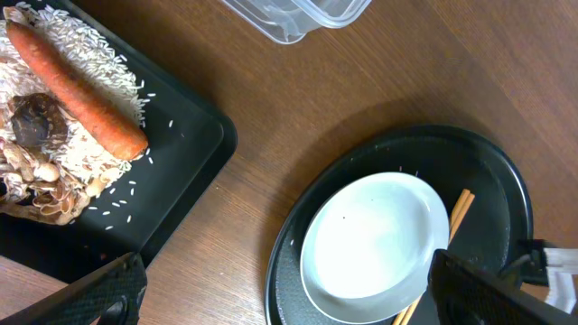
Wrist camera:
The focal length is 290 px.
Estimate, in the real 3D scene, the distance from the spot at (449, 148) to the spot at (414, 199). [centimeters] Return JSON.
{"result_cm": 7.4}

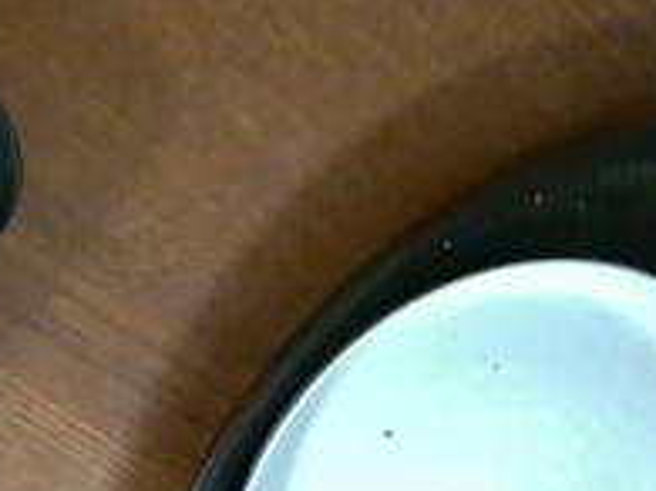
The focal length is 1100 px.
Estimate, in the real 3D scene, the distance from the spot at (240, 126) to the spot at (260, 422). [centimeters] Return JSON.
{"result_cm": 8.3}

